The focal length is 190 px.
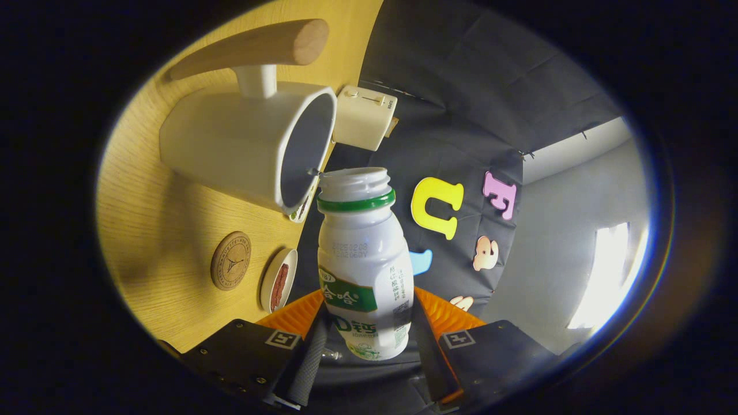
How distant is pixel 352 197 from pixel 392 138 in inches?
42.09

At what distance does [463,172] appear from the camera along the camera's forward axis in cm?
111.8

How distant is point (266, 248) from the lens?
37.3 cm

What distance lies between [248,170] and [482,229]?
1.300 meters

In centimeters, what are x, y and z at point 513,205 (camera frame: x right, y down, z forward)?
(112.5, -8.6, 121.4)

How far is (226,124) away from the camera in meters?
0.058

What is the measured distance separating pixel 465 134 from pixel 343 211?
1437 mm

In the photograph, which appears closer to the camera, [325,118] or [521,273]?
[325,118]

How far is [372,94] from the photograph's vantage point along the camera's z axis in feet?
1.588

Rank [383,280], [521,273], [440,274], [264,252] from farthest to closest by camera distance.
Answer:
[521,273] > [440,274] > [264,252] > [383,280]

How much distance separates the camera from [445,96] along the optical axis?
38.51 inches

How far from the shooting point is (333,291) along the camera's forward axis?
9.4cm

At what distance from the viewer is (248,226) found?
27.5cm

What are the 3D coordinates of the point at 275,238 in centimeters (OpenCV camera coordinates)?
(-24.5, 6.8, 43.0)

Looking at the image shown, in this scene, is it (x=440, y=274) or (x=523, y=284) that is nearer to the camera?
(x=440, y=274)

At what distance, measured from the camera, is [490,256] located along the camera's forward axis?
1100 millimetres

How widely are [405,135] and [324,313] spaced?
1.149 metres
